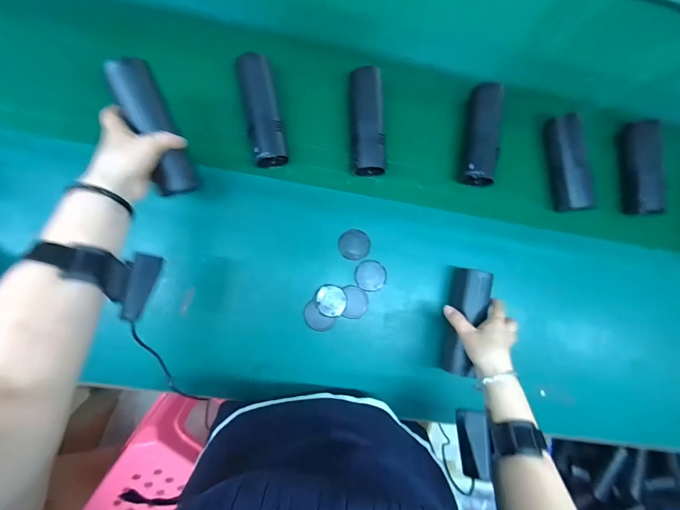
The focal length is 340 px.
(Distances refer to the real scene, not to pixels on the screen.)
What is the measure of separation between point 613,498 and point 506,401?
108.8 cm

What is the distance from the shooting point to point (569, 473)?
1.014 m

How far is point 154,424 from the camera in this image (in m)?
0.796

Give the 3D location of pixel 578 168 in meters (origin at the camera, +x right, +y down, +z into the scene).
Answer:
(0.398, -0.145, 0.566)

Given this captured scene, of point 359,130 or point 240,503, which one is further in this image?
point 359,130

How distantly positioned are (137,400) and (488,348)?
3.950 feet

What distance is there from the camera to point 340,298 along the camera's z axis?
53.8cm

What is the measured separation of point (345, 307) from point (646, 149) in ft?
1.958

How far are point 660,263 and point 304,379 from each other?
0.859 m

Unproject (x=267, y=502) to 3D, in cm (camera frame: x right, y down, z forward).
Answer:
(-4.1, 14.2, 19.4)

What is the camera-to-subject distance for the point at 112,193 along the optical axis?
1.130 ft

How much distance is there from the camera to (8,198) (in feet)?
1.786

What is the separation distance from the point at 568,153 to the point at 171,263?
0.667m

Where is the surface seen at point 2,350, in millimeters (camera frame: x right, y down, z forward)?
(-251, 71, 253)

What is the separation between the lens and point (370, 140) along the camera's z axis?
543 millimetres

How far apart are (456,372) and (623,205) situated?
1.507 feet

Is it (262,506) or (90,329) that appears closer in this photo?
(262,506)

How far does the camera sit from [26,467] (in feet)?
0.705

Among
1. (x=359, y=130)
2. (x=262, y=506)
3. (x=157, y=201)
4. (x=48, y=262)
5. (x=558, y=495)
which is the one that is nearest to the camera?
(x=262, y=506)

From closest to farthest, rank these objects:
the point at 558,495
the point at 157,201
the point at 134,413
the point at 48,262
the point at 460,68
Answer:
the point at 48,262 → the point at 558,495 → the point at 157,201 → the point at 460,68 → the point at 134,413

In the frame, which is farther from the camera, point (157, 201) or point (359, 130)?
point (359, 130)

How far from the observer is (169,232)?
0.506 meters

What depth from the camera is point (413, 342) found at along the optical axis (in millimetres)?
553
